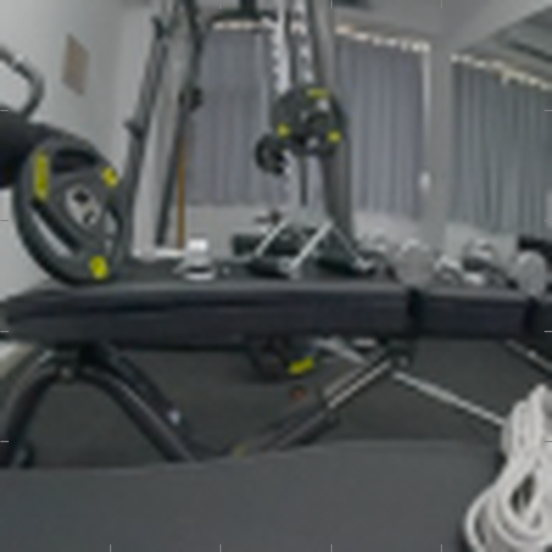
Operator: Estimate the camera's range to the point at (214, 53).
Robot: About 13.5 ft from the camera.
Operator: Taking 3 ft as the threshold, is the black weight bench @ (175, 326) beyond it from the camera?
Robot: nope
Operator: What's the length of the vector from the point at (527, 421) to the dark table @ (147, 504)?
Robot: 1.0 ft
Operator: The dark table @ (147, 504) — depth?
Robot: The camera is 0.9 ft from the dark table @ (147, 504).
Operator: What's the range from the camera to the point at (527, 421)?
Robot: 1.1 ft from the camera.
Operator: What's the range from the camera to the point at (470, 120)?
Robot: Estimated at 14.4 ft.
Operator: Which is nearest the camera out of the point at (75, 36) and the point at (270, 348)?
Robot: The point at (270, 348) is in front.
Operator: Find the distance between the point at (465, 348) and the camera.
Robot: It's roughly 9.0 ft from the lens.
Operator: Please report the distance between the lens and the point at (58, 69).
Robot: It's 7.5 ft away.
